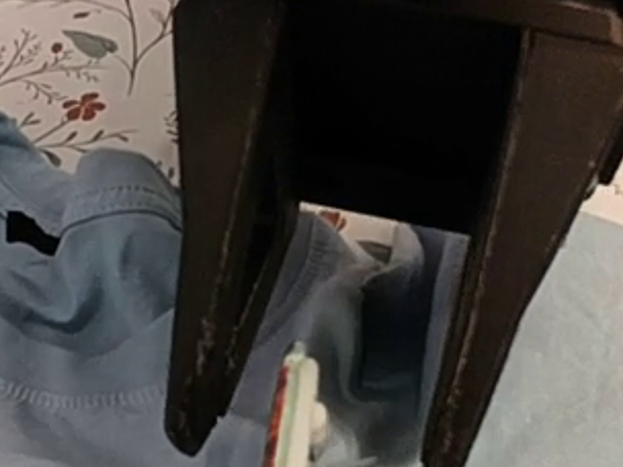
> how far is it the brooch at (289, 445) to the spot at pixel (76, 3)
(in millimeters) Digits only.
313
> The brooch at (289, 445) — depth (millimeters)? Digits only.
88
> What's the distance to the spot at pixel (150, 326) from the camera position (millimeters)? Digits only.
193
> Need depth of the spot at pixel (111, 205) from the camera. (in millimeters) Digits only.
206
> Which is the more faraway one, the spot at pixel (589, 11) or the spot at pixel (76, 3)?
spot at pixel (76, 3)
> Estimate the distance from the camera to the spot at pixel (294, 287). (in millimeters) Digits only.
179
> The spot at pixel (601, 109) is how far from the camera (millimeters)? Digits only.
108
